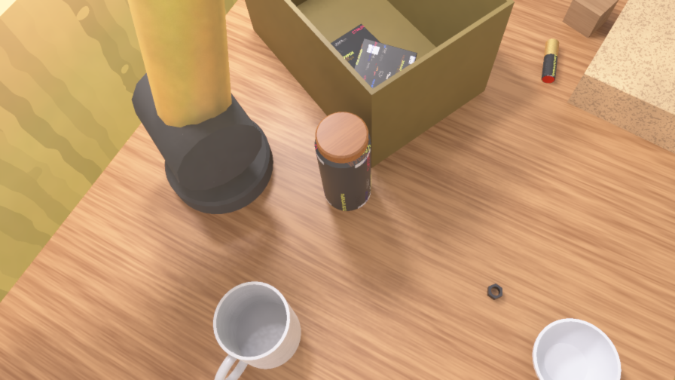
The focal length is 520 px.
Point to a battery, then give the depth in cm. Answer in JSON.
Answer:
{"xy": [550, 61], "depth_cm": 72.7}

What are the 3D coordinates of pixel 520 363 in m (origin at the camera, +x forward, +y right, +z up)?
(0.586, 0.206, -0.194)

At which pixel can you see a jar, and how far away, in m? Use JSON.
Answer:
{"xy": [344, 160], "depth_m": 0.544}

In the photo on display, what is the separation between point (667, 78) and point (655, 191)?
0.464 feet

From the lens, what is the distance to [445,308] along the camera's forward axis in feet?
2.019

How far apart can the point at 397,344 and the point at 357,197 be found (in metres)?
0.177

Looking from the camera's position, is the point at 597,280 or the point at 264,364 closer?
the point at 264,364

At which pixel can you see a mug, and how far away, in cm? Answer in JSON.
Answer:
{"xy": [255, 329], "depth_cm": 61.5}

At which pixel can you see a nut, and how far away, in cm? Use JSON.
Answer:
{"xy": [497, 288], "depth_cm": 61.7}

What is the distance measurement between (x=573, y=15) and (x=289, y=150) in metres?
0.454

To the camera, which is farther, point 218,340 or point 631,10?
point 631,10

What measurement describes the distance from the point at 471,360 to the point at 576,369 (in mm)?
113

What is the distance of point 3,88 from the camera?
68.8cm

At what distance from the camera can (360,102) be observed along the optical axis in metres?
0.583

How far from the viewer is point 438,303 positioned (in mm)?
618

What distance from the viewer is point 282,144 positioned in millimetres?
720

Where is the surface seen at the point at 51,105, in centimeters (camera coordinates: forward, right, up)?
(77.0, -42.2, 12.5)

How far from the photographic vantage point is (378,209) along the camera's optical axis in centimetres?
67.2

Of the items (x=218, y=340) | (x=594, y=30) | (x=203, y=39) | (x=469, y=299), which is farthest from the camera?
(x=594, y=30)

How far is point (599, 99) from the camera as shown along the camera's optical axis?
2.232 ft

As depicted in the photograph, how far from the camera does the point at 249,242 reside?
664 mm
